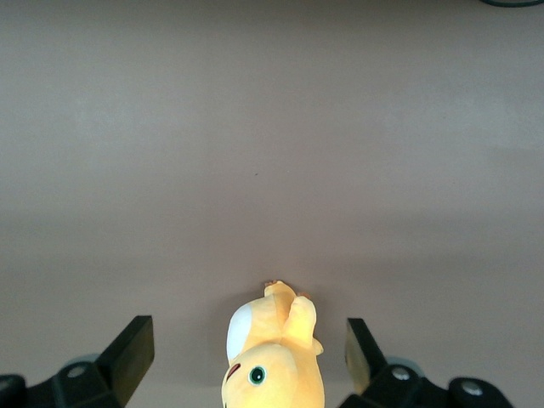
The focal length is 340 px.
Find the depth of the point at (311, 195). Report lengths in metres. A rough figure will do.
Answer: 0.53
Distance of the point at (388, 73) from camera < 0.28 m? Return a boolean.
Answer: False
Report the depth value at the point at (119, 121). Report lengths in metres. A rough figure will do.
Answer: 0.52
